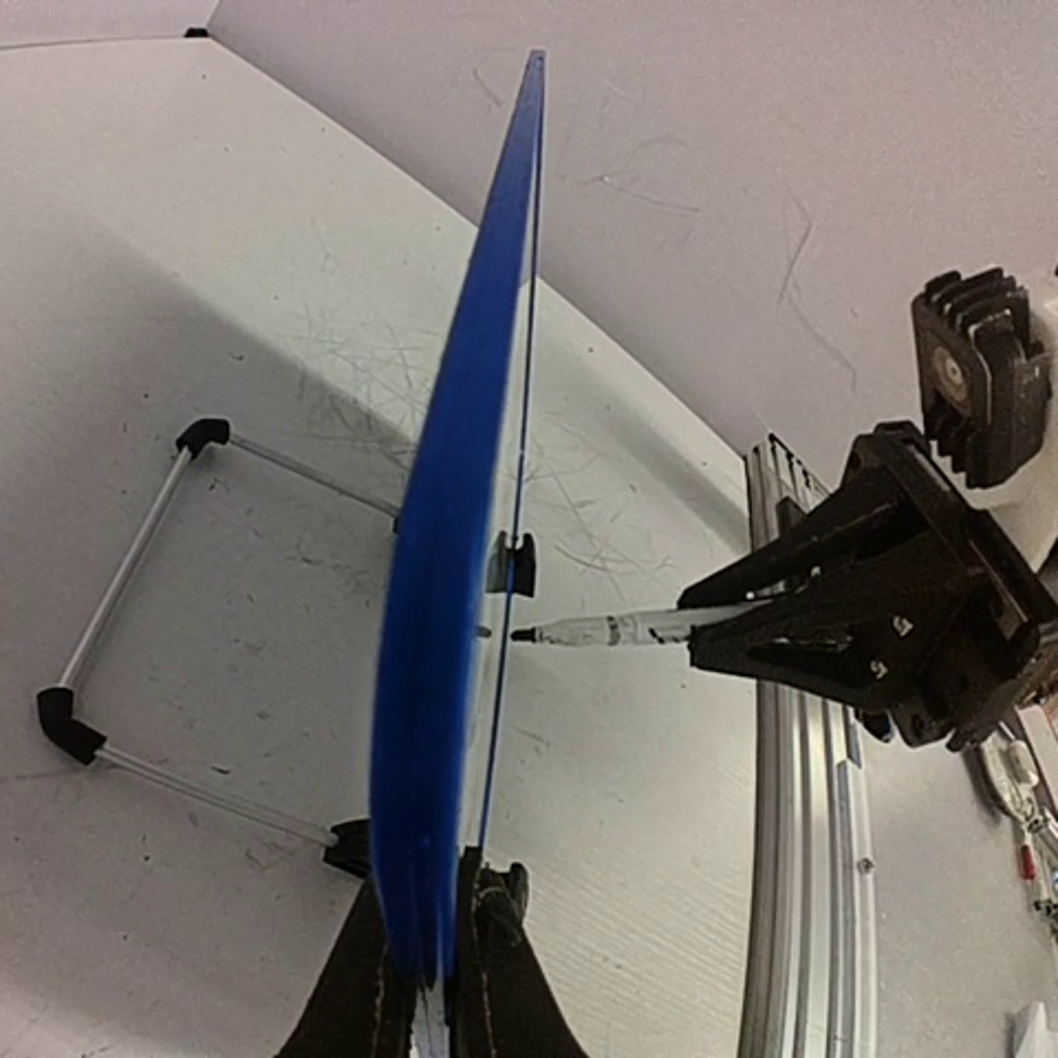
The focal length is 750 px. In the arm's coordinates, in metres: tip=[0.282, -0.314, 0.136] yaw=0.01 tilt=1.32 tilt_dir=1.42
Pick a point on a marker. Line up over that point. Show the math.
Marker: pixel (649, 627)
Going straight down, the gripper lands at: (182, 1001)
Gap right in the picture ≈ 0.083 m
Gap up in the picture ≈ 0.096 m
Picture right, in the arm's axes = (cos(yaw), sin(yaw)) = (cos(0.01), sin(0.01)) = (1.000, 0.010)
Picture up, in the arm's axes = (-sin(yaw), cos(yaw)) = (-0.010, 1.000)
Move = gap right * picture right + gap up * picture up = 0.083 * (1.000, 0.010) + 0.096 * (-0.010, 1.000) = (0.082, 0.097) m
New position = tip + move = (0.282, -0.314) + (0.082, 0.097) = (0.364, -0.217) m
Length of the move = sqrt(0.082^2 + 0.097^2) = 0.127 m
Lined up before the move (within 0.02 m)? 0.127 >= 0.02, so no
